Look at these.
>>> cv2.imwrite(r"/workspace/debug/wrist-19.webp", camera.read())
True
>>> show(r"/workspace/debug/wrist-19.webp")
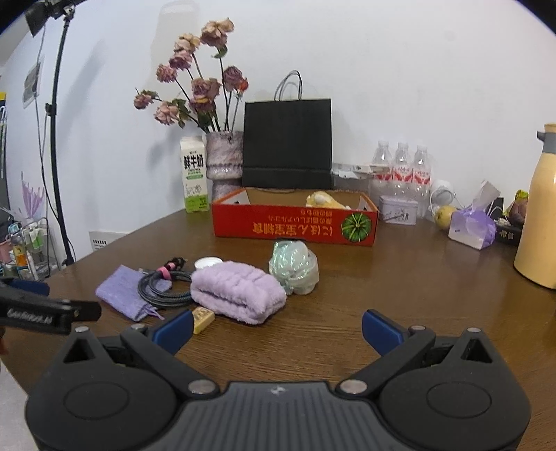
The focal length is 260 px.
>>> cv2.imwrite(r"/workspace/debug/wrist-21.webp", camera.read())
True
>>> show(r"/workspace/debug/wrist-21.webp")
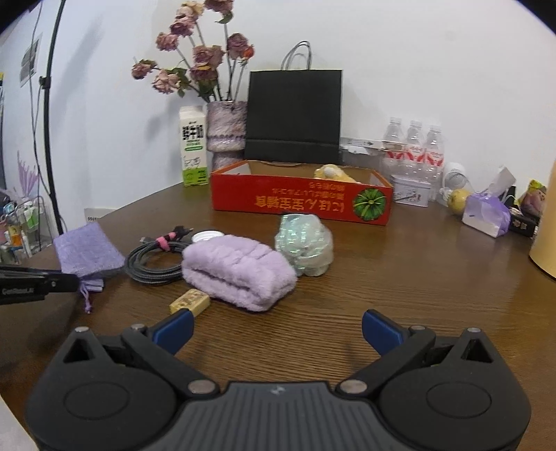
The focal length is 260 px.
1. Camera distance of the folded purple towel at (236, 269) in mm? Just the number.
211
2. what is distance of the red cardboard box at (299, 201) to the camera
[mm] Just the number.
448
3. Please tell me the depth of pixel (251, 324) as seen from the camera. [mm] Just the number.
213
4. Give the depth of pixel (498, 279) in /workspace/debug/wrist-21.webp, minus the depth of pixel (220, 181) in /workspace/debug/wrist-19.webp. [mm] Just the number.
-484
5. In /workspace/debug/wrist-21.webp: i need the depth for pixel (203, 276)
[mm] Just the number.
233
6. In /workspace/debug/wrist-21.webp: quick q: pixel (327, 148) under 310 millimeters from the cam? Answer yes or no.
No.
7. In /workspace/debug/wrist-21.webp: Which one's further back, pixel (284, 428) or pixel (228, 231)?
pixel (228, 231)
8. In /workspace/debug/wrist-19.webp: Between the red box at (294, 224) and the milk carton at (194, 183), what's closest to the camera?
red box
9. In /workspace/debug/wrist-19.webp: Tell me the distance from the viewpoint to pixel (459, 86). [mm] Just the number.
559
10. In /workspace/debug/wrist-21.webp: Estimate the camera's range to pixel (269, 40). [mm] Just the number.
611
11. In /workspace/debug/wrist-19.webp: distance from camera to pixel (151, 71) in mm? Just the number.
778
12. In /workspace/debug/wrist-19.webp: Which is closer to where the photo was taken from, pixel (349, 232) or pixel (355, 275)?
pixel (355, 275)
